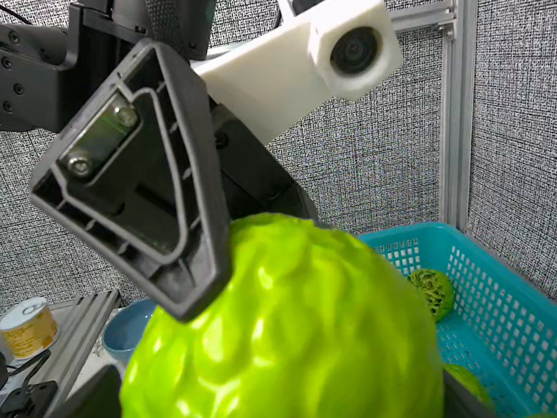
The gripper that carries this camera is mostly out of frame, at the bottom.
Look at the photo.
Operator: How far is the teal basket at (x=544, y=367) from the end of the gripper fingers? Answer in mm.
Robot: approx. 381 millimetres
